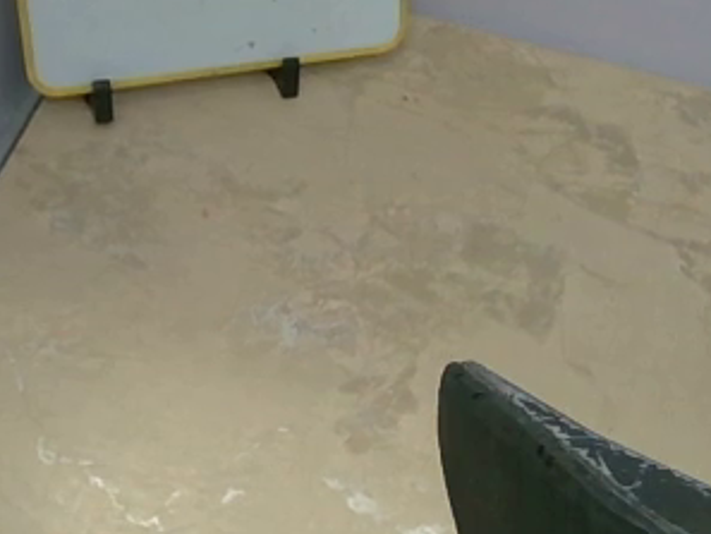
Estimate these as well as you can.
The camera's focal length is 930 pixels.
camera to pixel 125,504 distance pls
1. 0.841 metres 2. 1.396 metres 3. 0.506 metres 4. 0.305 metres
3
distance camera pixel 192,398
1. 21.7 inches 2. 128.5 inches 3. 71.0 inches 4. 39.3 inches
1
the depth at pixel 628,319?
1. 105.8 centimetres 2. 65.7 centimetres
2
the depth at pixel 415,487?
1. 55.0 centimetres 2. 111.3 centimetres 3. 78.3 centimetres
1
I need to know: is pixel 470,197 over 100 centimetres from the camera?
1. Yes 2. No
2
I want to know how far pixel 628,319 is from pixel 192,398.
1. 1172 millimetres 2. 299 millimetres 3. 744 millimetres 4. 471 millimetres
2
